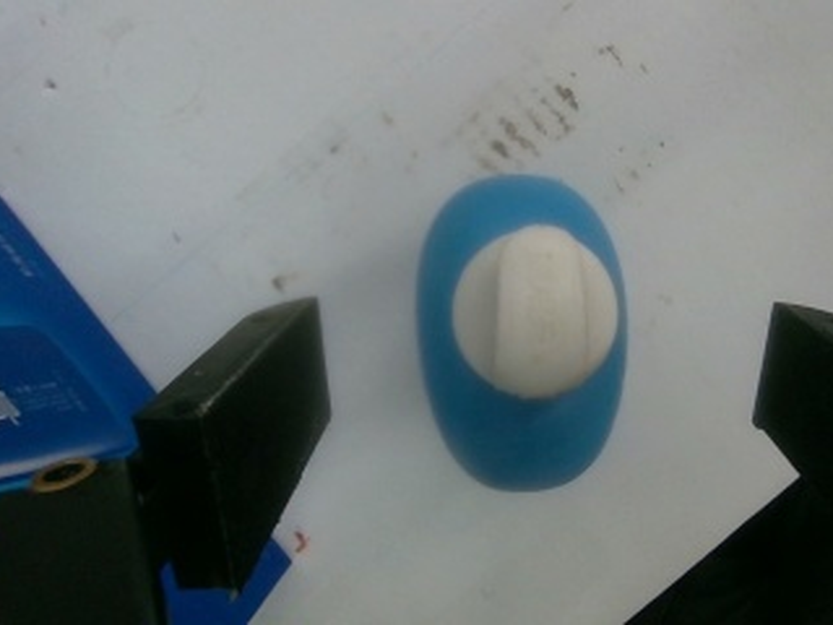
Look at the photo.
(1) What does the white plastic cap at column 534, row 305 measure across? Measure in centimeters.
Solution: 3.2 cm.
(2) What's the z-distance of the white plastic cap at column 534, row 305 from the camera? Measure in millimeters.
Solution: 102 mm.
